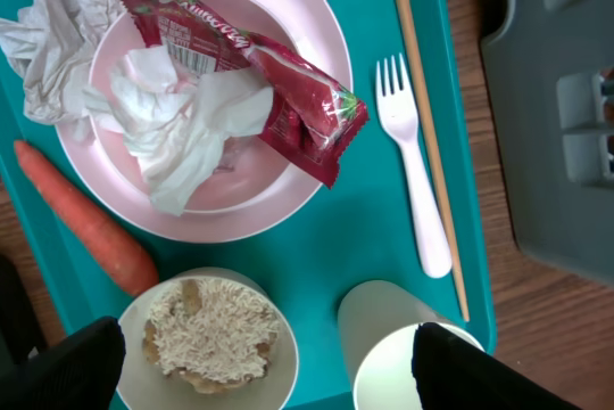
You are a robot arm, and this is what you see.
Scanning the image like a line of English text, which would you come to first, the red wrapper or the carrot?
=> the carrot
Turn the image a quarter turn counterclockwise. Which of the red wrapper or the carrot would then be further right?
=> the carrot
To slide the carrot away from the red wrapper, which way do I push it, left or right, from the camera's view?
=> left
